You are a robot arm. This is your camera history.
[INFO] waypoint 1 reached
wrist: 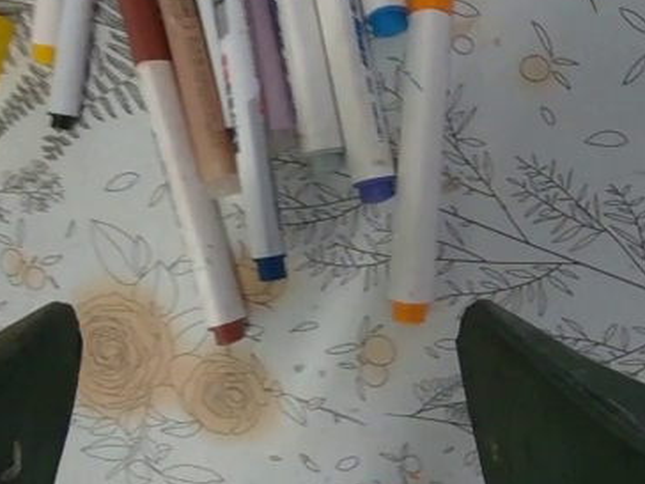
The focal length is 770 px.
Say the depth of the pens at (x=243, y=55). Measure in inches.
About 8.9 inches.
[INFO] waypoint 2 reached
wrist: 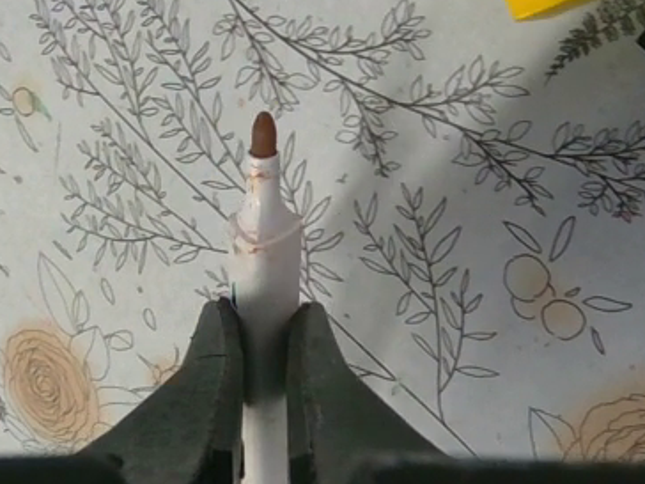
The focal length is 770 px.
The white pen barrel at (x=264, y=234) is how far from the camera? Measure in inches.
About 4.9 inches.
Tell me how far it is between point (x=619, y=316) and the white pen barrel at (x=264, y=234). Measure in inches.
About 2.8 inches.
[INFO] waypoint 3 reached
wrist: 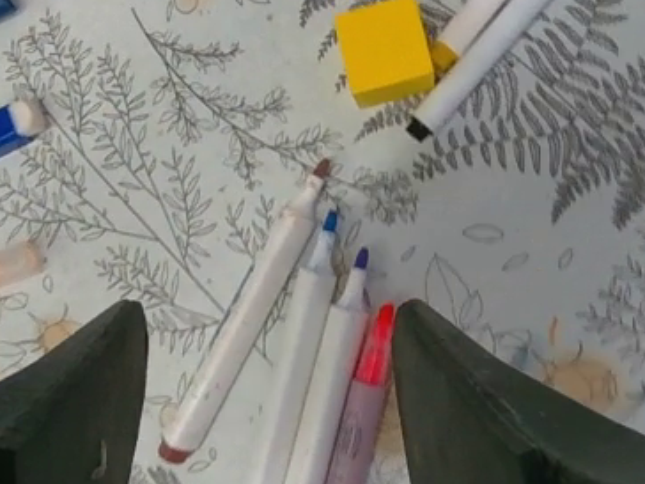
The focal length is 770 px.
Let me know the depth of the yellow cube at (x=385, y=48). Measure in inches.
About 9.0 inches.
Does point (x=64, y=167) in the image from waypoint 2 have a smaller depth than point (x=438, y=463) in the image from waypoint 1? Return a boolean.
True
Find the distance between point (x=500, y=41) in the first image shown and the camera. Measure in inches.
About 9.2 inches.
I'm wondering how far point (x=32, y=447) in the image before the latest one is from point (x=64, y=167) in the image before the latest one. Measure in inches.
About 3.9 inches.
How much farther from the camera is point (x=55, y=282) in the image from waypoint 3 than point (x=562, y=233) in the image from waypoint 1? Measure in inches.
1.4 inches.
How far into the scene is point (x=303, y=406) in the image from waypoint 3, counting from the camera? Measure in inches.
About 9.7 inches.
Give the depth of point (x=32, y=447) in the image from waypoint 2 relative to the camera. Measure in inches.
About 9.7 inches.
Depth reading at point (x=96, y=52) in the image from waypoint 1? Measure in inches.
About 9.9 inches.
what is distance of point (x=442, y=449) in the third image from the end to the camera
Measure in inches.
About 9.5 inches.
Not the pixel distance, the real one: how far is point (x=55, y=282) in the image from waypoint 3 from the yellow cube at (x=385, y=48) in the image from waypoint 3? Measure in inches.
About 5.5 inches.
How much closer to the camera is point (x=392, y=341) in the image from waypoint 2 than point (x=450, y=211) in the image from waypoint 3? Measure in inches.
3.1 inches.
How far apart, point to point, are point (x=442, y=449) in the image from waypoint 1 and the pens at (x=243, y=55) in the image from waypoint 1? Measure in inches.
About 5.3 inches.
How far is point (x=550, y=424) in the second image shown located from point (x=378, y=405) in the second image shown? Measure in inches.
About 3.1 inches.
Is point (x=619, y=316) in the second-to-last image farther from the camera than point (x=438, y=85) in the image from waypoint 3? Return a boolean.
False
